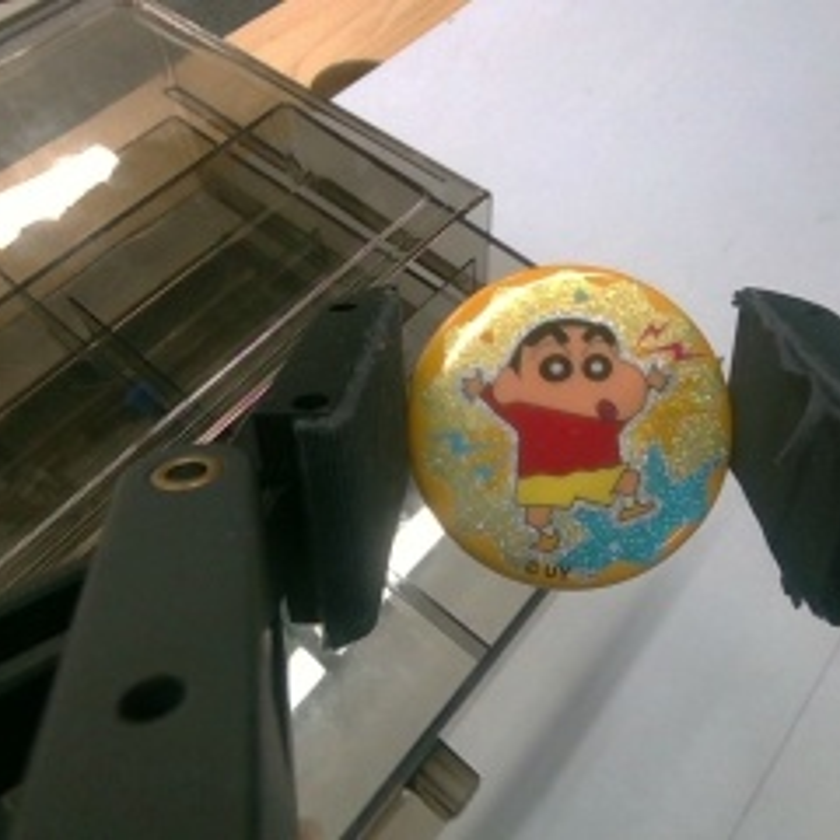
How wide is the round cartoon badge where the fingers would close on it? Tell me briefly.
In reality, the round cartoon badge is 39 mm wide.

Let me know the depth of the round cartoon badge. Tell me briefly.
The round cartoon badge is at a depth of 92 mm.

